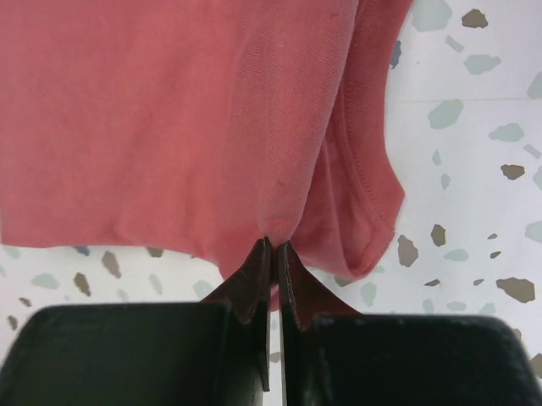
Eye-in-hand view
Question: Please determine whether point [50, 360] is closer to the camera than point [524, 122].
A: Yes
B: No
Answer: A: Yes

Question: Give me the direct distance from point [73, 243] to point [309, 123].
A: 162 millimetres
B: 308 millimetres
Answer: A: 162 millimetres

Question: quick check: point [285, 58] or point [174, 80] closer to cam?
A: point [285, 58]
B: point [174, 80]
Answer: A: point [285, 58]

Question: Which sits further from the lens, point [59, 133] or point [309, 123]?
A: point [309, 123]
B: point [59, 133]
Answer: B: point [59, 133]

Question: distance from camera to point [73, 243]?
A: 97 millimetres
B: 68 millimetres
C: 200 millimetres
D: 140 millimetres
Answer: C: 200 millimetres

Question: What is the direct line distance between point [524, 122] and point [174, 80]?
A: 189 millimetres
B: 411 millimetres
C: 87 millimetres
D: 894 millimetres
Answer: A: 189 millimetres

